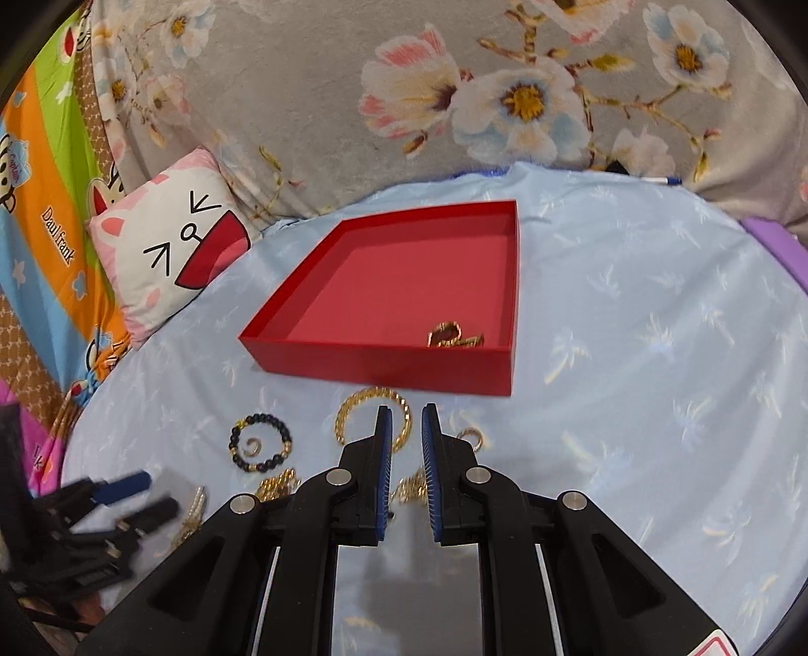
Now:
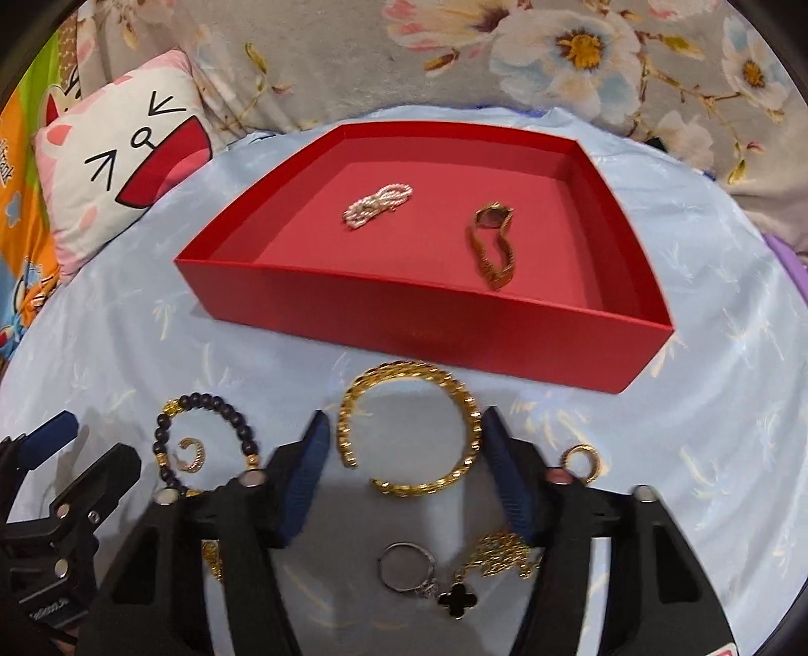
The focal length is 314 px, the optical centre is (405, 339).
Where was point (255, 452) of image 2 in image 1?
[289, 440]
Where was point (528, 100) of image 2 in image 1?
[494, 160]
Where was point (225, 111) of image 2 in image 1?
[254, 202]
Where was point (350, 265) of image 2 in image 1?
[348, 332]
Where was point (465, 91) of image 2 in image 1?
[441, 164]
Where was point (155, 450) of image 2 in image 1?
[230, 446]
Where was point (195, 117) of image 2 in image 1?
[230, 212]
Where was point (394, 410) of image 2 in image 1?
[364, 414]
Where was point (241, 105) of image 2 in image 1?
[266, 198]
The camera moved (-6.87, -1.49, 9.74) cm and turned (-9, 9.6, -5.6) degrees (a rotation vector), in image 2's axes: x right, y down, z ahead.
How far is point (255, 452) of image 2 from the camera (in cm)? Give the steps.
Same point in image 1: (289, 440)
Lens distortion: too large to triangulate
Depth by eye ≈ 11.8 cm
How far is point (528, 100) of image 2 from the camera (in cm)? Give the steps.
Same point in image 1: (494, 160)
Lens distortion: too large to triangulate
Depth by eye ≈ 32.8 cm
